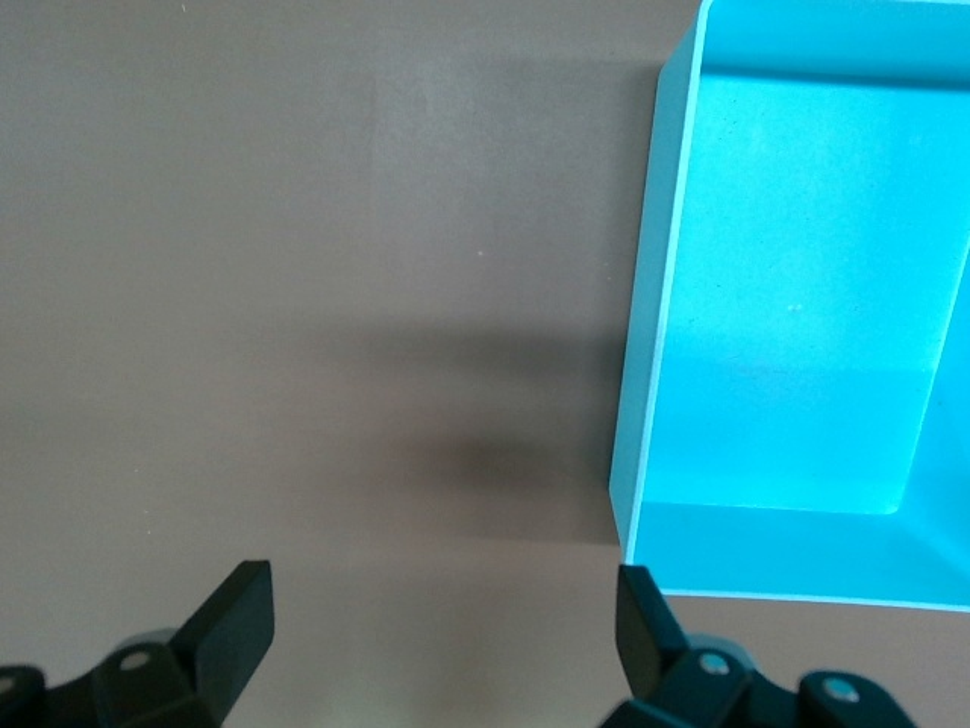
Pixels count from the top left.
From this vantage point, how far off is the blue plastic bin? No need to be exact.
419 millimetres
